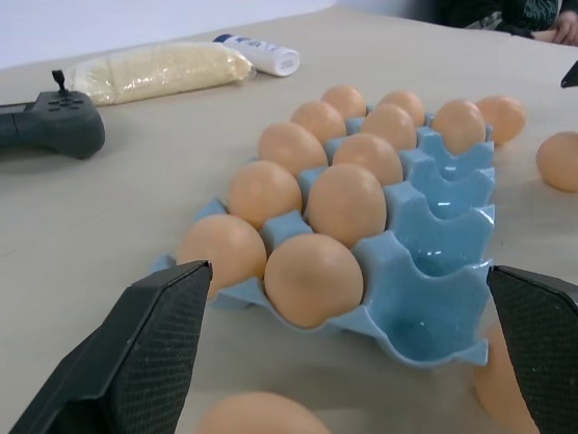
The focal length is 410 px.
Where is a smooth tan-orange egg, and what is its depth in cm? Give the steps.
Pixel: (573, 160)
Opposite edges: (574, 132), (574, 192)
Span in pixels = 192 - 132 = 60 px
Real span ≈ 4.0 cm
Depth = focal length * real span / span in pixels = 410 * 4.0 / 60 = 27.3 cm
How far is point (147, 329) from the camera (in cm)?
6.7
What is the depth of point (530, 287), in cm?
8.3
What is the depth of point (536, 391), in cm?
8.0
